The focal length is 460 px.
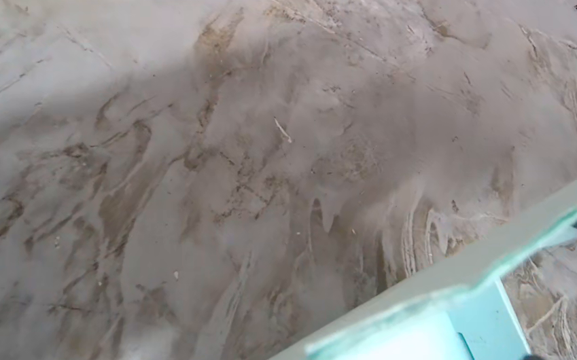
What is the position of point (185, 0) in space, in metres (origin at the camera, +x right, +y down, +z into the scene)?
(-0.071, -0.116, 0.309)

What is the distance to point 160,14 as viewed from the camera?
11.68 inches

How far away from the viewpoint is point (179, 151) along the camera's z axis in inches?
10.66

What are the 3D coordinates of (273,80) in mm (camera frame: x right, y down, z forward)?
(-10, -66, 317)

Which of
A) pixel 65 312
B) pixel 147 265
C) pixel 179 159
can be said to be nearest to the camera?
pixel 65 312

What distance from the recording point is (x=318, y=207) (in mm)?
297

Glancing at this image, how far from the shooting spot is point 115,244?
0.788ft

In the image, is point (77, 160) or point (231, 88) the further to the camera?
point (231, 88)

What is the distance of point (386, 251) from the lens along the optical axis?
30.8cm

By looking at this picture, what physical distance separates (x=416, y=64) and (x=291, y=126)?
0.486 ft

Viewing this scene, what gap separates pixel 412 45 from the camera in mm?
395

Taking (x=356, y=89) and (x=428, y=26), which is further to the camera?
(x=428, y=26)

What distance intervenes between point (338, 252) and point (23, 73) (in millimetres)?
204

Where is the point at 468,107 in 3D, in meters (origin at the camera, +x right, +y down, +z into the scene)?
(0.160, -0.060, 0.397)

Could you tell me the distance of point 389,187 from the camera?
32.8 centimetres

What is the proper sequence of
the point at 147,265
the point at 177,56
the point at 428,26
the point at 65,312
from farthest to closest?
the point at 428,26 > the point at 177,56 > the point at 147,265 > the point at 65,312

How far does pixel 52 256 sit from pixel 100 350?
47 millimetres

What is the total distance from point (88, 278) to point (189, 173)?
7.3cm

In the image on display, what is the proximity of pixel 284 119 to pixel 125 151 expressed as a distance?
0.344 feet

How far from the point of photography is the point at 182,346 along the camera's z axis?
23.8 cm

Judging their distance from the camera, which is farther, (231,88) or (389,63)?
(389,63)

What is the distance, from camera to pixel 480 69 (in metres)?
0.424

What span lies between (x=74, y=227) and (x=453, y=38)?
35.7cm
